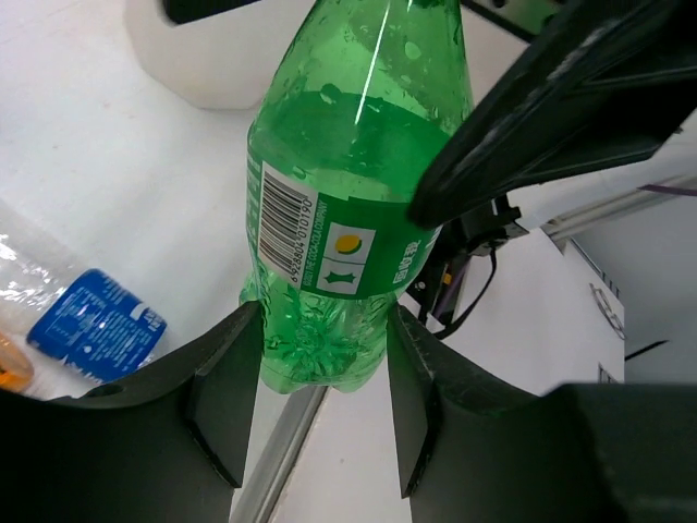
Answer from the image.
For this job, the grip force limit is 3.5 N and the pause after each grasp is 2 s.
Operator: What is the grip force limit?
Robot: The grip force limit is 3.5 N.
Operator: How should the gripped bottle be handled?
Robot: Hold it upright with a gentle, steady grip so the thin plastic isn't crushed.
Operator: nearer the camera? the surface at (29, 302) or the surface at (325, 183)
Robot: the surface at (325, 183)
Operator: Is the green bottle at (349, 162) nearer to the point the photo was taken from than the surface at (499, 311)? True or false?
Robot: true
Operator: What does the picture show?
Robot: A black gripper holds a green plastic bottle over a white surface, with a clear bottle with a blue label lying to the left.
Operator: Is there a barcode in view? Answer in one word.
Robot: Yes
